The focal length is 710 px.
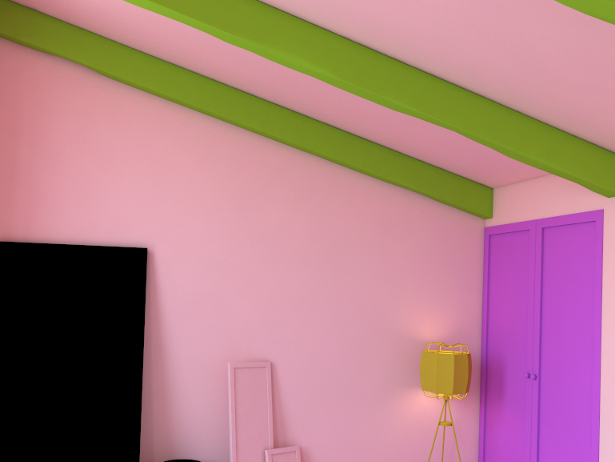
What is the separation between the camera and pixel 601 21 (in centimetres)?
353

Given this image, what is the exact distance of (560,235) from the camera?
5722 millimetres

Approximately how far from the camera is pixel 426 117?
4.70 m

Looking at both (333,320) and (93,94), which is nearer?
(93,94)

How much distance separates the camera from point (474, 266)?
677 centimetres

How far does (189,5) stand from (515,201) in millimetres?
3470

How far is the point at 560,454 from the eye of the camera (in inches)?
217

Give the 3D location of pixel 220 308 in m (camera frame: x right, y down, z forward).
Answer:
(-0.75, 0.67, 6.05)

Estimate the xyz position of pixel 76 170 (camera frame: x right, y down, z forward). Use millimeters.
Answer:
(-1883, -487, 5808)

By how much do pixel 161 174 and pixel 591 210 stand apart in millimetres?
3443

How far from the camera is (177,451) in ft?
19.2

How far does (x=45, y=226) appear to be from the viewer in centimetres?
571

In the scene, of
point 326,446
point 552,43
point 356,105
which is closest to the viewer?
point 552,43

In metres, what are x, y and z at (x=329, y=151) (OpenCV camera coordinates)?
(0.19, -0.70, 6.29)

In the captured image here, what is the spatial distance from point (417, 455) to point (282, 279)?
207 cm

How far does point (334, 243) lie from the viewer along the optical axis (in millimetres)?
6389

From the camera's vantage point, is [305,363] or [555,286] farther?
[305,363]

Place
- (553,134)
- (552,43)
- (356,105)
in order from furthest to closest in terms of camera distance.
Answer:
(356,105)
(553,134)
(552,43)

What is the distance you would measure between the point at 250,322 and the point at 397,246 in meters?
1.54

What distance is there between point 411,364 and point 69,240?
321 centimetres

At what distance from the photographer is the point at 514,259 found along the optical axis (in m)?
6.33

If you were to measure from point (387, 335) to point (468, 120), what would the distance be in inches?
95.9

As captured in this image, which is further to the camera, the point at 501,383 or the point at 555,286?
the point at 501,383
